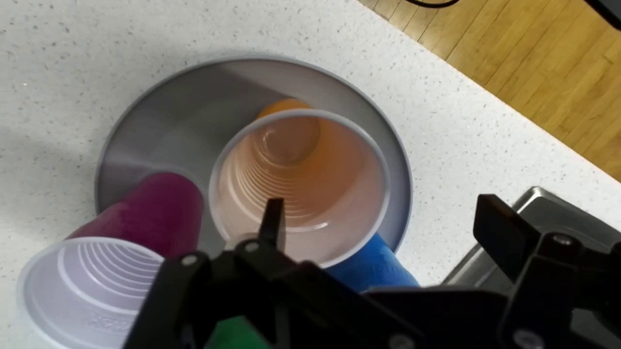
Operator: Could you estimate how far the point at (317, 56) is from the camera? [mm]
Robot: 270
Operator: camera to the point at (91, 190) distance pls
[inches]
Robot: 11.7
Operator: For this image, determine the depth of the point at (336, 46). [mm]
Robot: 268
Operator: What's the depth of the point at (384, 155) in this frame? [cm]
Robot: 31.0
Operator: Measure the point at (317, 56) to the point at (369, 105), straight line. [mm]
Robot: 55
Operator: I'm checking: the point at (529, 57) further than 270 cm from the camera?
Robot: No.
